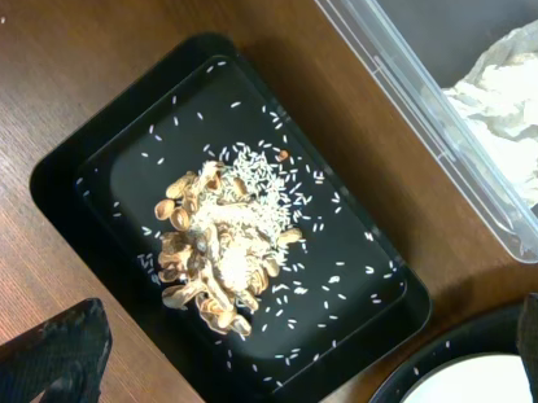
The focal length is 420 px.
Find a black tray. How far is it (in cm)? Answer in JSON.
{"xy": [200, 104], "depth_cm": 33.3}
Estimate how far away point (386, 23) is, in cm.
24.2
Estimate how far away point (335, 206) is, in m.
0.342
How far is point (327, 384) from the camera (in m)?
0.331
